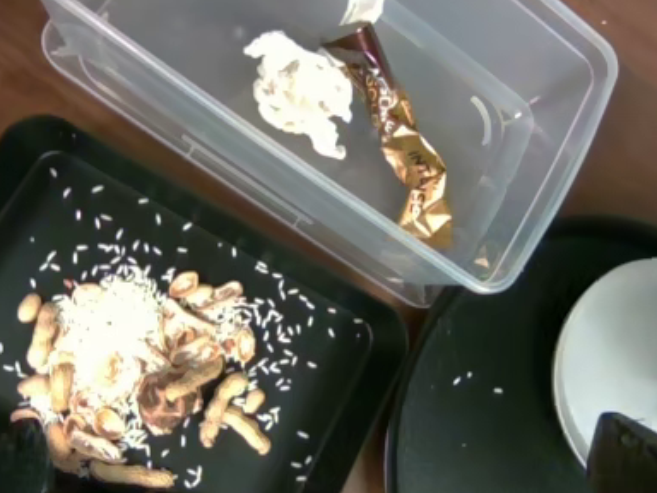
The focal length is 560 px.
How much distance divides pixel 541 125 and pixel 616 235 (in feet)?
0.368

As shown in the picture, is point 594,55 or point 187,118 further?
point 594,55

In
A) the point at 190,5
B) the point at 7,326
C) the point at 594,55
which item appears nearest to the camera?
the point at 7,326

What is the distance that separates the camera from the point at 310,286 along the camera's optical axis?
1.243 feet

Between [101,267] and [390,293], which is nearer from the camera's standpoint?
[101,267]

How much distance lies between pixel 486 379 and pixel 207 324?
0.671 ft

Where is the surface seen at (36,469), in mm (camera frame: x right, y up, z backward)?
(-48, -37, -91)

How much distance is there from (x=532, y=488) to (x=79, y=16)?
41.8cm

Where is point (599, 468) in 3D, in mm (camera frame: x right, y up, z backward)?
(46, -38, -94)

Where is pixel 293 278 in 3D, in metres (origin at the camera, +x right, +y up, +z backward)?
(-0.024, -0.021, -0.377)

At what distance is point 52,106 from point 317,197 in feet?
0.605

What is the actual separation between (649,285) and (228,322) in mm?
335

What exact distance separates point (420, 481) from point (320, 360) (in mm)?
109

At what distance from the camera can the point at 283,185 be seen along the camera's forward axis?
1.121 ft

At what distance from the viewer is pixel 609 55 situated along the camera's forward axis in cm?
34.5

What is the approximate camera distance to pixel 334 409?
0.374 m

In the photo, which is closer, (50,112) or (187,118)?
(187,118)

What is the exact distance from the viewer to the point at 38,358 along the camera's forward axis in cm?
32.5

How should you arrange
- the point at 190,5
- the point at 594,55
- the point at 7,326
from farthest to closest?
the point at 190,5, the point at 594,55, the point at 7,326

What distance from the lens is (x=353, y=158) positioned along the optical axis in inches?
15.58

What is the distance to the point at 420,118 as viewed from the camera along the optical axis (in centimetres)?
41.9

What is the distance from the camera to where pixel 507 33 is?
37.9cm

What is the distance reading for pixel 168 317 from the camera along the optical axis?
349mm
